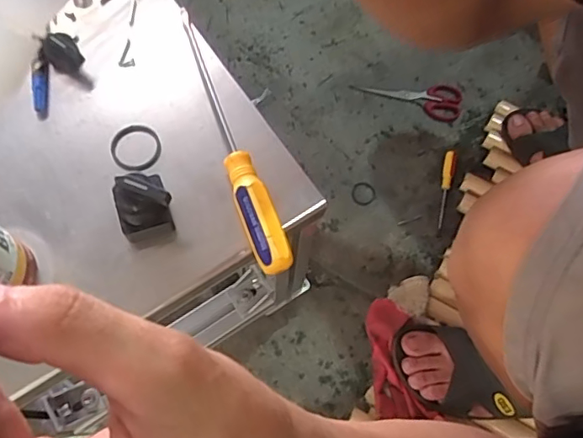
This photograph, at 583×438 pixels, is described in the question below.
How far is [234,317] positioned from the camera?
0.544 meters

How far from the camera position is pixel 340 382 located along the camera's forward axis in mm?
661

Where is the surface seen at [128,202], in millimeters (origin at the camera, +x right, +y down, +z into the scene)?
(-98, -10, 313)

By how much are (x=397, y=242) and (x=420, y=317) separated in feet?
0.450

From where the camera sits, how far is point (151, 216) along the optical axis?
0.325m

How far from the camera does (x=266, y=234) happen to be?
0.325m

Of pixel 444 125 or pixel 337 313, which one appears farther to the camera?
pixel 444 125

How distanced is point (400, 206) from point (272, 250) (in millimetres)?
473

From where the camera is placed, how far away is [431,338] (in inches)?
24.11

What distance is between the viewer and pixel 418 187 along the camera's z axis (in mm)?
772

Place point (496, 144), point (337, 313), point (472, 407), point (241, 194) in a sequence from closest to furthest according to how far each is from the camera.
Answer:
point (241, 194) < point (472, 407) < point (337, 313) < point (496, 144)

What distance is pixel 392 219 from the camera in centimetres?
75.3

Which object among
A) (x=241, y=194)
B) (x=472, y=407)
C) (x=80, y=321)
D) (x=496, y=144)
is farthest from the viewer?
(x=496, y=144)

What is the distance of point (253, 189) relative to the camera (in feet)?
1.111

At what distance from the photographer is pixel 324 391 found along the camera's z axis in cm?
65.8

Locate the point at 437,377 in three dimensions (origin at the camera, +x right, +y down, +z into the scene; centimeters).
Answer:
(16.6, 18.0, 59.3)

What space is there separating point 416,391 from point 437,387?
0.078 feet

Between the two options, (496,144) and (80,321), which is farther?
(496,144)

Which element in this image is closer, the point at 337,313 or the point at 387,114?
the point at 337,313

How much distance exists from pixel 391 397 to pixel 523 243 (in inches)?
16.30

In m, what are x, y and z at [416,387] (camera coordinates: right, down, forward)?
(0.141, 0.190, 0.590)

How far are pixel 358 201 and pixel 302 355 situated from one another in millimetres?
234

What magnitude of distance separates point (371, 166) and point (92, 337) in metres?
0.682
